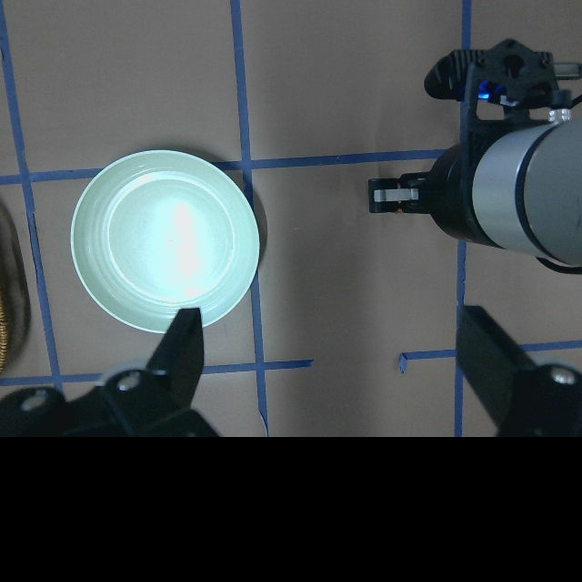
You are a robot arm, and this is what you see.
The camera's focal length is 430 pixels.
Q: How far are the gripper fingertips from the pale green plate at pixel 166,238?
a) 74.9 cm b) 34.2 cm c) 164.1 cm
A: b
